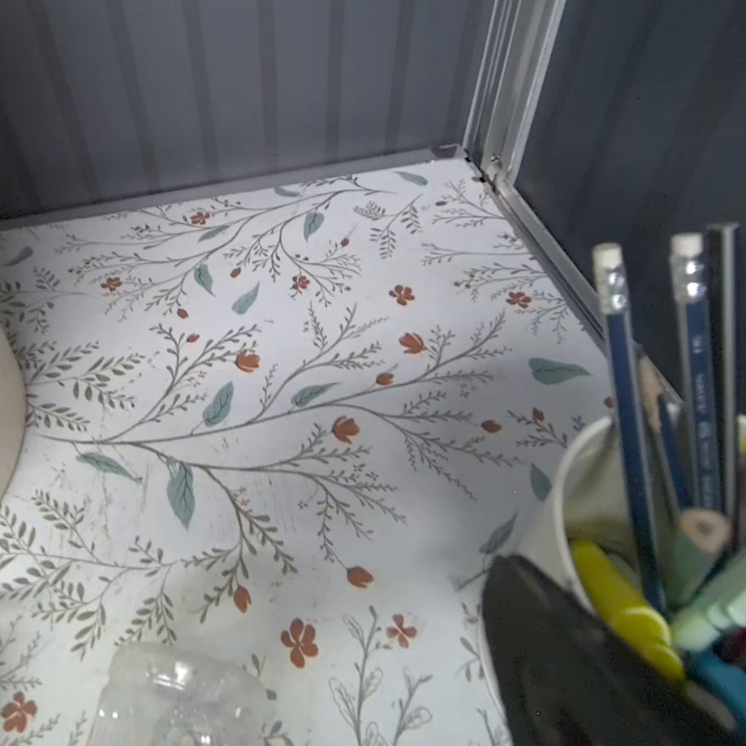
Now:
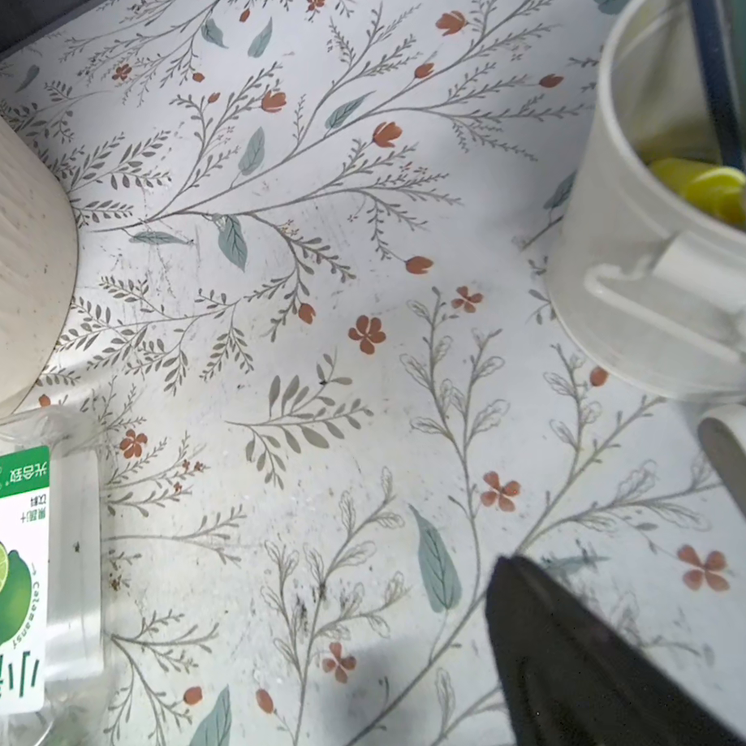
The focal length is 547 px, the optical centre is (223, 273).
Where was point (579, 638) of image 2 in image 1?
on the gripper
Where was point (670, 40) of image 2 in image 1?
[603, 458]
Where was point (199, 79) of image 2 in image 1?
[182, 316]
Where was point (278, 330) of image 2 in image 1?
[210, 611]
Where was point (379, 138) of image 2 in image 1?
[338, 430]
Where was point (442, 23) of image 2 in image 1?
[405, 341]
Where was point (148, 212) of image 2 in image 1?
[103, 433]
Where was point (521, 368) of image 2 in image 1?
[447, 730]
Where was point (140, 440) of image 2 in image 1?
[28, 710]
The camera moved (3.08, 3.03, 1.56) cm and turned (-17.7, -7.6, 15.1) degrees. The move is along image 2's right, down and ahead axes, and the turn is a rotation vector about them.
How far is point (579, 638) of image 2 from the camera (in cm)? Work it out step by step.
In image 1: it moves with the camera, so can't triangulate
Estimated depth ≈ 7.2 cm
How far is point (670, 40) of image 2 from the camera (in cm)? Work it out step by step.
In image 1: (603, 458)
Lens distortion: small, but non-square pixels can throw off triangulation
Estimated depth ≈ 16.2 cm
